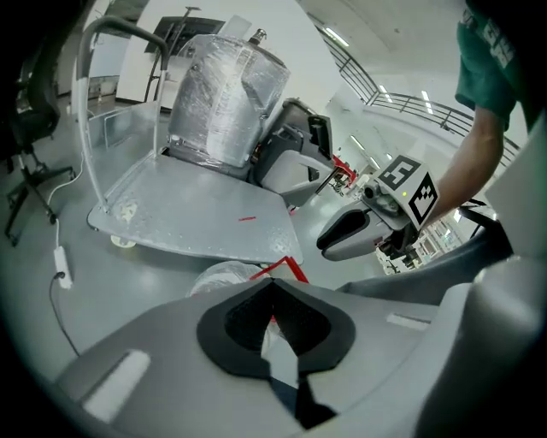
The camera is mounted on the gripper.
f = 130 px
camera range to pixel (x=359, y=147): 484.8cm
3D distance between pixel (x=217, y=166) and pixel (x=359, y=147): 653.0cm
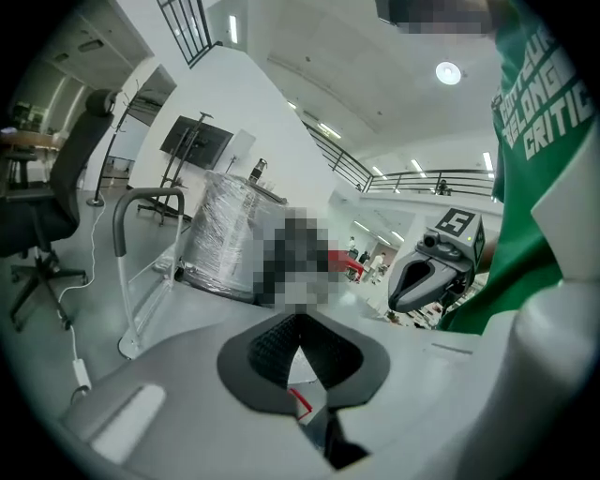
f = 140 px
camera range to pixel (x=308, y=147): 234.0cm
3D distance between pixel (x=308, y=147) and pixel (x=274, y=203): 197.7cm
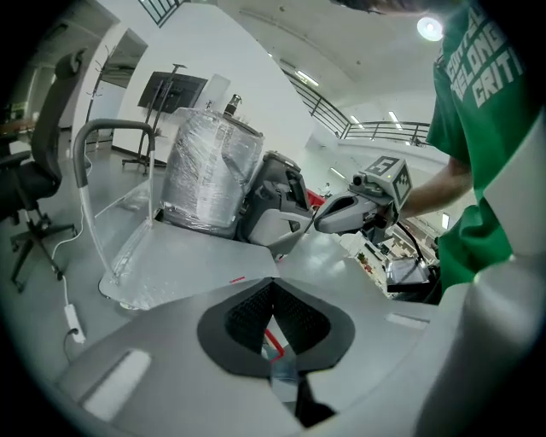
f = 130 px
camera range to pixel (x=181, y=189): 81.3cm
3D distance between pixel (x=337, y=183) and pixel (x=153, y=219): 691.2cm
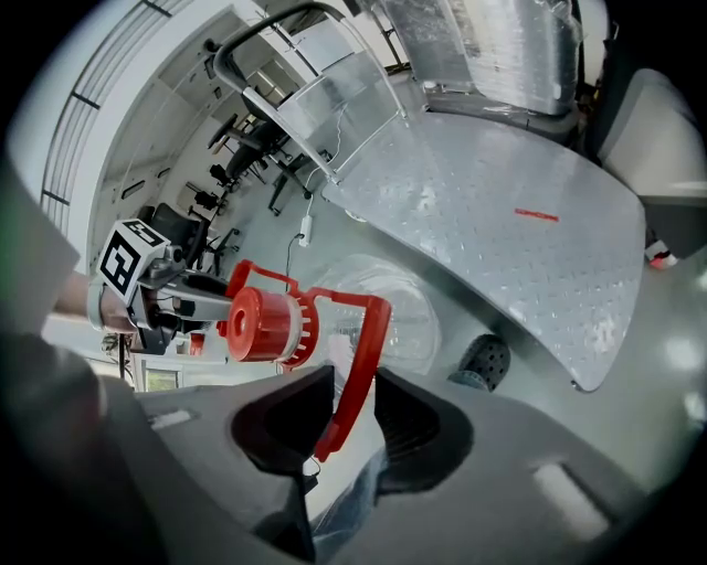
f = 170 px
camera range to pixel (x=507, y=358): 32.8cm
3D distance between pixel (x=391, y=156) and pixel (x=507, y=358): 75.3cm
